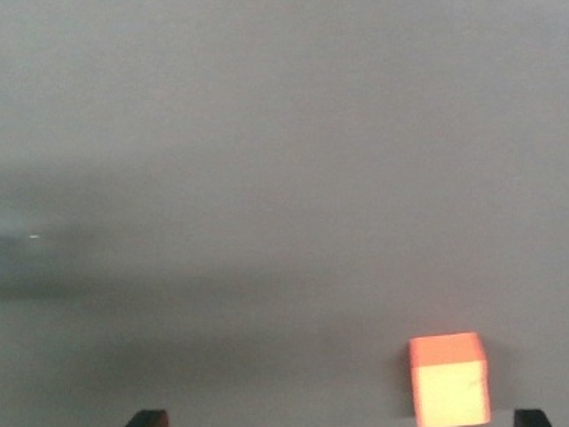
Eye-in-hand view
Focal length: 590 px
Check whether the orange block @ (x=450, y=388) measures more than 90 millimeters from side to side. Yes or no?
no
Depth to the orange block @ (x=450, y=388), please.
Roughly 526 millimeters from the viewpoint.
